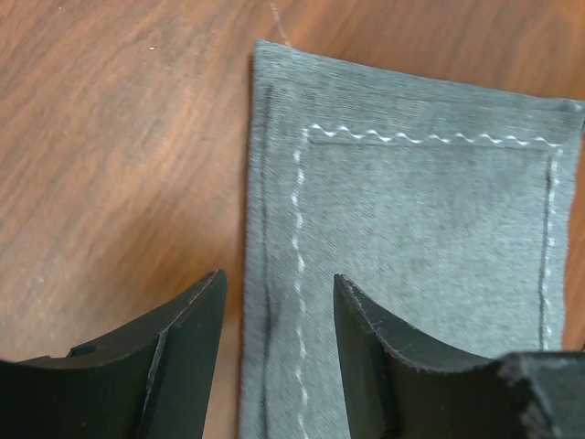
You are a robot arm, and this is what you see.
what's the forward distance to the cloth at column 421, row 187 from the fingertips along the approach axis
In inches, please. It's 3.3 in.
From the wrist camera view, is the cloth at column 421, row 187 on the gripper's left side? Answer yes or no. No
